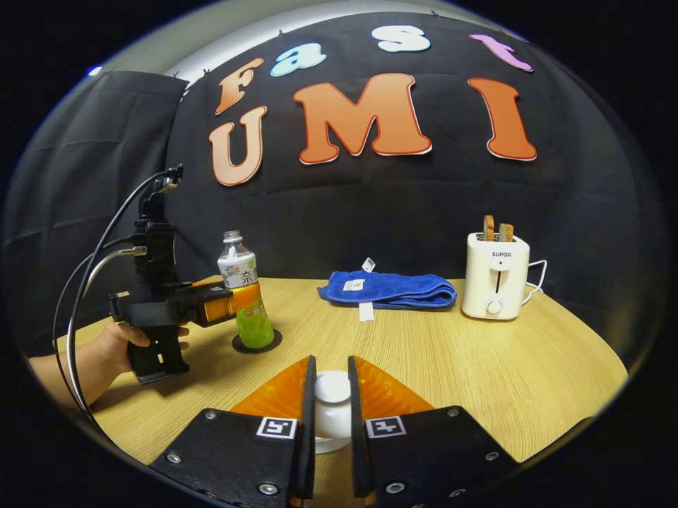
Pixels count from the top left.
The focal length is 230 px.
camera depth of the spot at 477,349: 266 millimeters
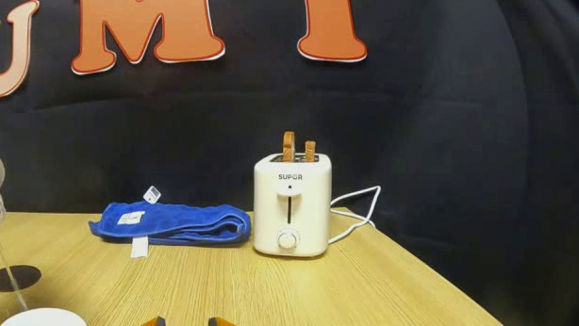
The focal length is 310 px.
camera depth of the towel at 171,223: 514 millimeters
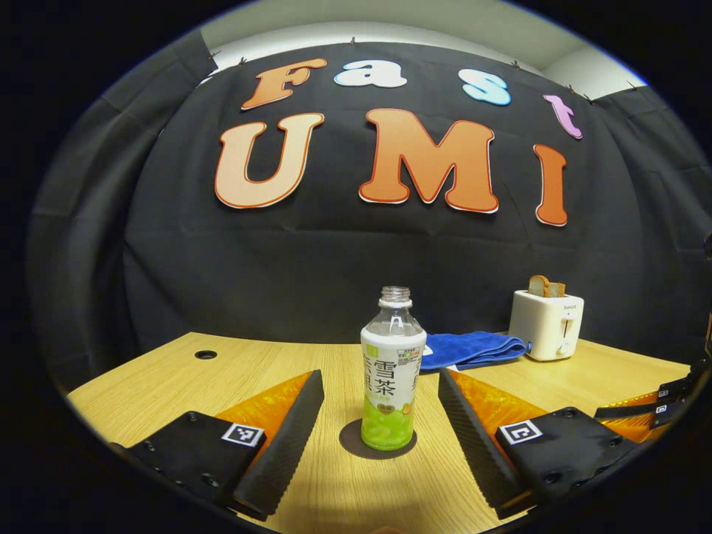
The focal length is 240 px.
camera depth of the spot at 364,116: 528 millimeters
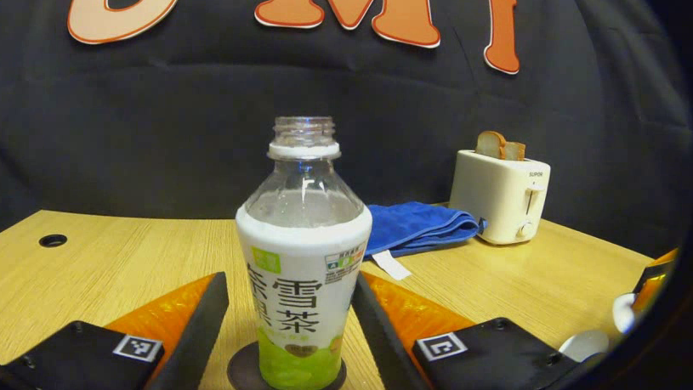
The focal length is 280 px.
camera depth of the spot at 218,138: 400 millimeters
